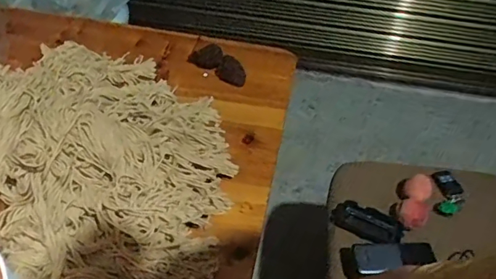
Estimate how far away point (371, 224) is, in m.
0.786
